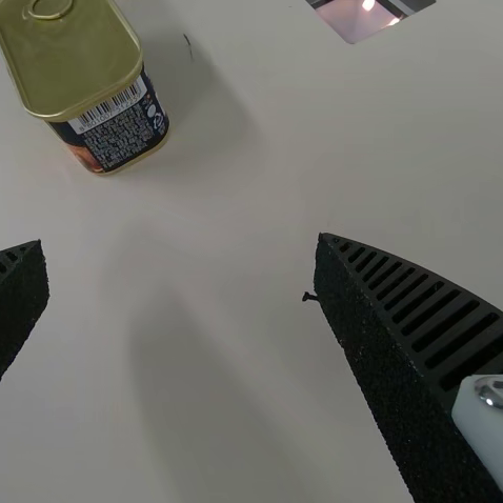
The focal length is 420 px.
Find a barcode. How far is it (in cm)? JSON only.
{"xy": [128, 97], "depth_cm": 17.7}
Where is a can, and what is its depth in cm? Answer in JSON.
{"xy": [73, 49], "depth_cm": 18.5}
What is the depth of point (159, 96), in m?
0.228
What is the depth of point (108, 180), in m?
0.212
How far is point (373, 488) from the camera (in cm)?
13.8
